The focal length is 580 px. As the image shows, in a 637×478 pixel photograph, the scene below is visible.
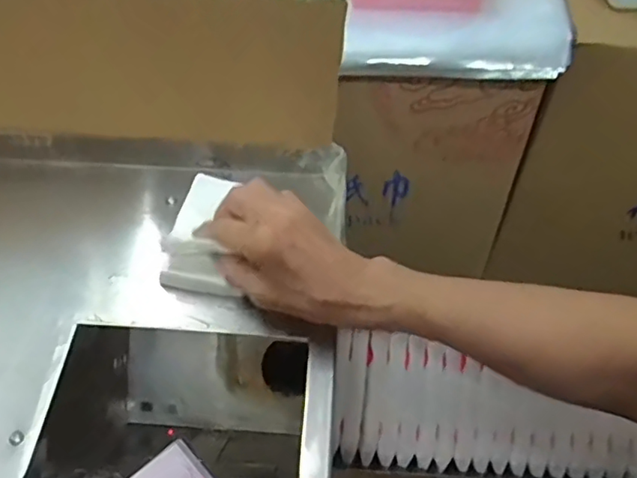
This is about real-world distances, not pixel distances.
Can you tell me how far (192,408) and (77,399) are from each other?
10.8cm

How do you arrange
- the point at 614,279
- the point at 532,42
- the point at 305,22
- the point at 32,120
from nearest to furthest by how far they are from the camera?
the point at 305,22, the point at 32,120, the point at 532,42, the point at 614,279

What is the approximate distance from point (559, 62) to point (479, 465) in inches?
14.29

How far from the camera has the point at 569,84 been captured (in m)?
0.595

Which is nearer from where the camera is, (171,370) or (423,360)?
(423,360)

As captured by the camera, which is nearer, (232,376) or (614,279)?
(232,376)

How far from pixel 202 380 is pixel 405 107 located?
0.341 metres

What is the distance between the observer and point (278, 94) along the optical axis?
48.3 cm

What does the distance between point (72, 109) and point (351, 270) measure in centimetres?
29.0

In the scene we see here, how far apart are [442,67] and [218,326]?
1.057 feet

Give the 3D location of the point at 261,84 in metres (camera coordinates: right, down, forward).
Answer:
(-0.046, -0.122, 0.475)

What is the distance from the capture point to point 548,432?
0.460m

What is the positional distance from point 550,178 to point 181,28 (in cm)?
44.1

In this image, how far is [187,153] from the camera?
0.524 m

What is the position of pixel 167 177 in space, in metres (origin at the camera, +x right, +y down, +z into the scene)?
(-0.136, -0.053, 0.519)

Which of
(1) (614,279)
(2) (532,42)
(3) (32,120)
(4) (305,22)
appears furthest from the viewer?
(1) (614,279)

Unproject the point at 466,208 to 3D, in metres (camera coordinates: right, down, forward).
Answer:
(0.169, -0.032, 0.689)

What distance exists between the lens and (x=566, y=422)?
458 mm

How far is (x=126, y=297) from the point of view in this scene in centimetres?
43.6

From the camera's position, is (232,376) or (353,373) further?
(232,376)

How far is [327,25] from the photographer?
44.0 centimetres

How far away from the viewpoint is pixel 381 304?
387 millimetres

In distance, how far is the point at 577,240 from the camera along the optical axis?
722mm
